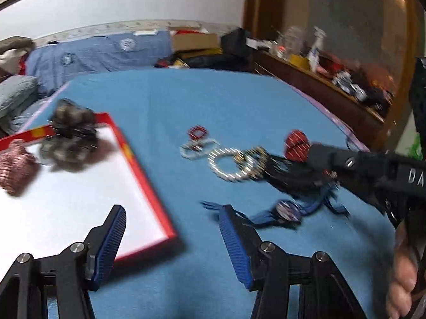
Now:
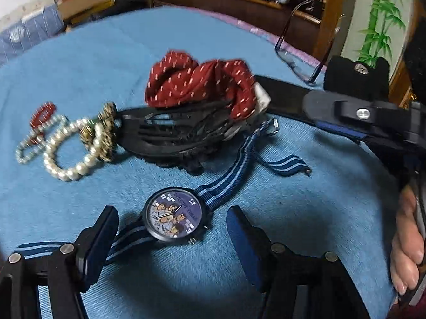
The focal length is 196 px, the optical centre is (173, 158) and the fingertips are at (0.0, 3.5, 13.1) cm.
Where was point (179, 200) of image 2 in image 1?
[290, 207]
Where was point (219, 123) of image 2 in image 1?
[314, 177]
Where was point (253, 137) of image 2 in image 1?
[326, 190]
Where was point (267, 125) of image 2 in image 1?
[332, 186]
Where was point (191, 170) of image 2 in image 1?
[294, 196]
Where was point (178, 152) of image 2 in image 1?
[291, 185]
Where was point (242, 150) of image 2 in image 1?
[319, 194]
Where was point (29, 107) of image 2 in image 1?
[180, 121]
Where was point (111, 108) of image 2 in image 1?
[264, 151]
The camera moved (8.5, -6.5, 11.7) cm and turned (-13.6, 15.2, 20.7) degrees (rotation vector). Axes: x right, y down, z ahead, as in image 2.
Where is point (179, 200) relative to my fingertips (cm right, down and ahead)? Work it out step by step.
Same point in image 1: (290, 207)
Lens distortion: significant, but it mostly cancels in the depth
With the camera's turn undone = (290, 207) rotated by (13.6, -15.2, -20.7) degrees = (229, 127)
Parallax in y = 127 − 200 = -73 px
Pixels from centre = 127 − 158 = -31 px
Depth = (focal length × move down − pixels from centre × move ahead) / parallax = (196 × (-6.5) − (-31) × 11.7) / (-73) = (-1274 − (-362.7)) / (-73) = -911.3 / (-73) = 12.5 cm
Right of the camera = (x − centre x) × depth / focal length = (179 − 173) × 12.5 / 196 = 0.4 cm
Down from the camera = (y − centre y) × depth / focal length = (200 − 158) × 12.5 / 196 = 2.7 cm
From the fingertips = (right, down, depth) − fingertips = (0.4, 2.7, 12.5) − (0.0, 3.5, 13.1) = (0.4, -0.8, -0.6) cm
If I closed now, would that point be between the fingertips? yes
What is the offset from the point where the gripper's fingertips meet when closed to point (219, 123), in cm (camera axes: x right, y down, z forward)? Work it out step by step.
Same point in image 1: (314, 177)
Lens distortion: too large to triangulate
Depth by eye ≈ 13.5 cm
Right of the camera ≈ 3.3 cm
Down from the camera ≈ -2.5 cm
From the fingertips = (right, down, depth) − fingertips = (3.3, -2.5, 13.5) − (0.0, 3.5, 13.1) = (3.3, -6.0, 0.4) cm
If I closed now, would that point be between the fingertips? no
